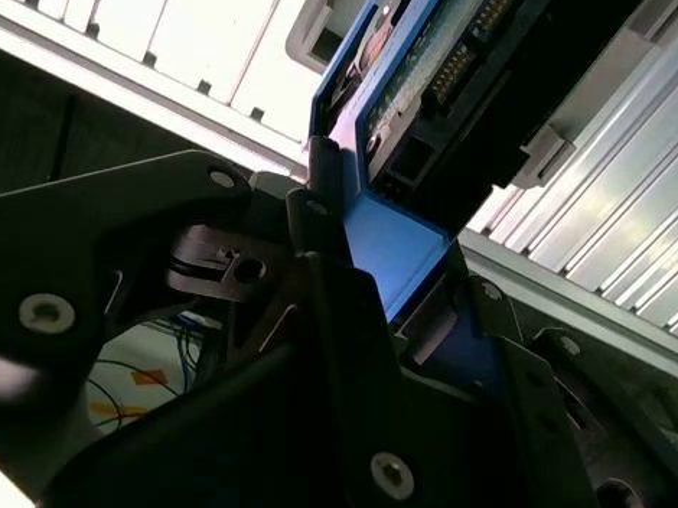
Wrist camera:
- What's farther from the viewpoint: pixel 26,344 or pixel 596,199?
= pixel 596,199
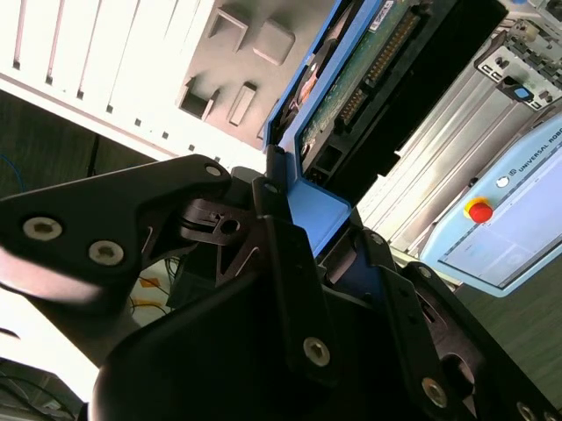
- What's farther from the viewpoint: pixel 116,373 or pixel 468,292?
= pixel 468,292
